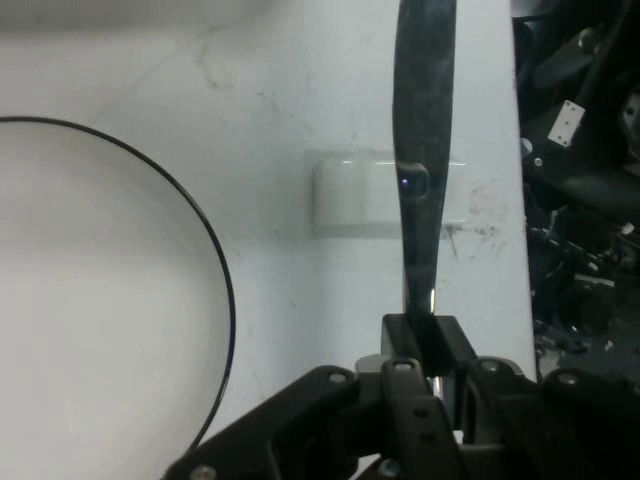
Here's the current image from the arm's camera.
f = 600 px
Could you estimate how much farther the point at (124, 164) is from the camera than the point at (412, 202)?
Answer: Approximately 10.5 centimetres
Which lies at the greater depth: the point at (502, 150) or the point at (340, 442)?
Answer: The point at (502, 150)
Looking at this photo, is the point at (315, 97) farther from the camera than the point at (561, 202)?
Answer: Nope
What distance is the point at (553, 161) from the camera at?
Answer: Approximately 62.5 centimetres
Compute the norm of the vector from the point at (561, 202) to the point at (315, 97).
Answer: Approximately 43.0 centimetres
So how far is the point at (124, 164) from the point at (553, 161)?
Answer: Approximately 47.8 centimetres
